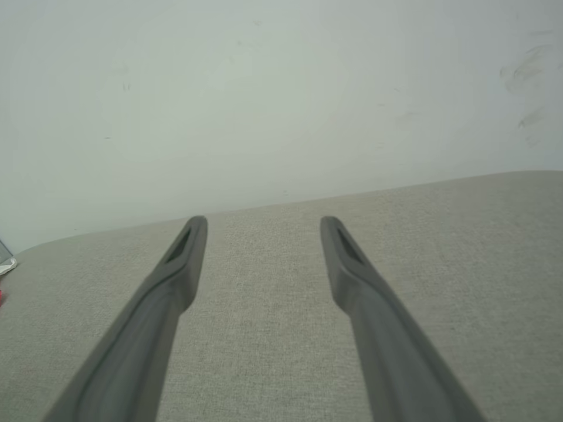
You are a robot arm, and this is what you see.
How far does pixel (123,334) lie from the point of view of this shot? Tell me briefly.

About 6.2 centimeters from the camera.

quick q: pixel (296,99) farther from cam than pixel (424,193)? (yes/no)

yes

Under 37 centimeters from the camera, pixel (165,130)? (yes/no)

no

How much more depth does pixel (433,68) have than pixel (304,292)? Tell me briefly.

20.7 centimeters.

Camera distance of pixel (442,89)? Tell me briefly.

52.2 centimeters, roughly.

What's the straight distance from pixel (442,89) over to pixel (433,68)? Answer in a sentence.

It comes to 4.3 centimeters.

